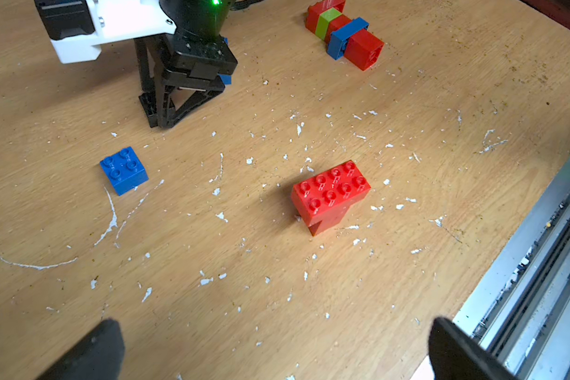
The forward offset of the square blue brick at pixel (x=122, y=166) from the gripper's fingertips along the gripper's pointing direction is 20.3 centimetres.
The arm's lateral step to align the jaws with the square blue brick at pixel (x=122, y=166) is 13.9 centimetres to the left.
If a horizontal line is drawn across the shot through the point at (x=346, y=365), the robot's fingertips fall above it.
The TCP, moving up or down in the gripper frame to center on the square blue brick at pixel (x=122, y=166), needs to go 5.9 centimetres down.
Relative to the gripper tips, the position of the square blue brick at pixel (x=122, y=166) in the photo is higher.
